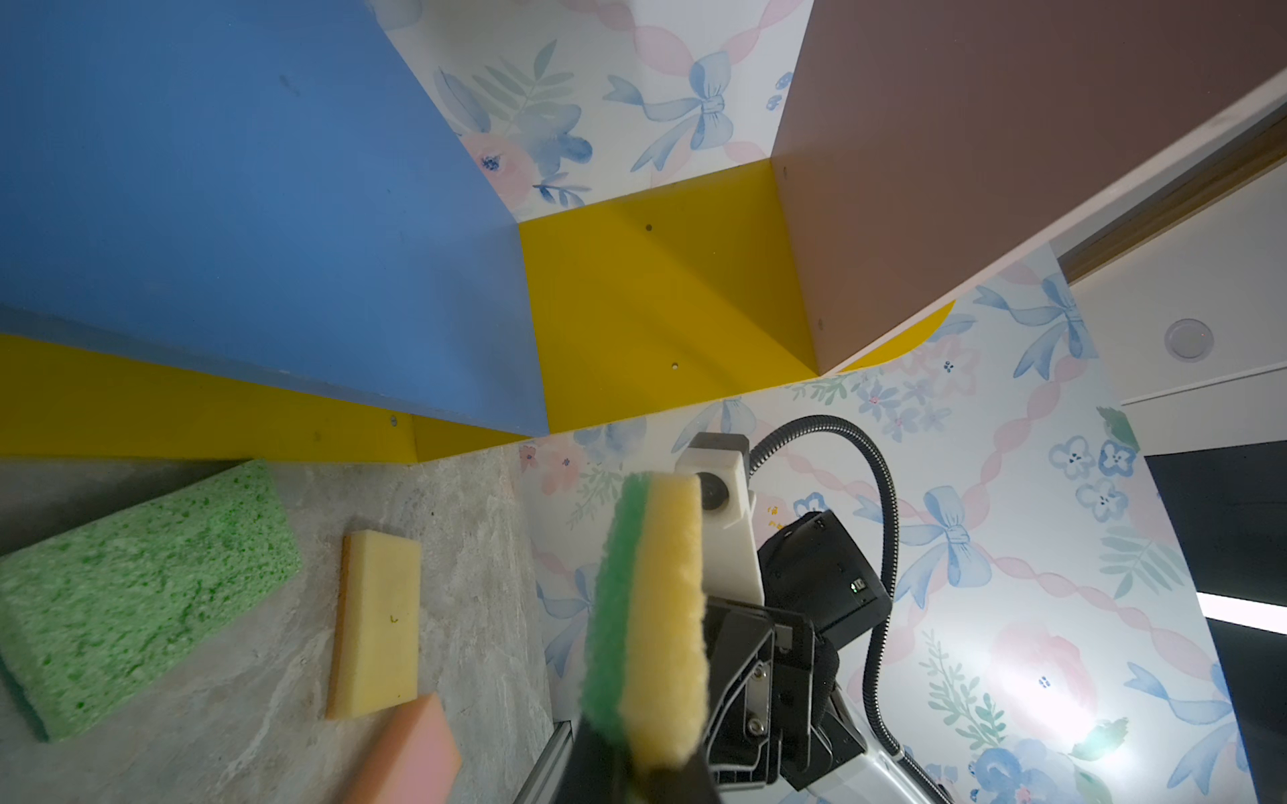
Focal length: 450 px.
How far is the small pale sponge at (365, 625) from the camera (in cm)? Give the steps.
Real span ≈ 6.5 cm
Edge pixels: (336, 623), (418, 631)
Span in pixels = √((418 - 336)² + (631 - 623)²) = 82 px
Distance from the camera = focal length × real span / span in pixels = 450 × 6.5 / 82 = 35.7 cm
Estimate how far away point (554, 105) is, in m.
0.546
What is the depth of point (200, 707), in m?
0.229
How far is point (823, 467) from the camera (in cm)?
74.2
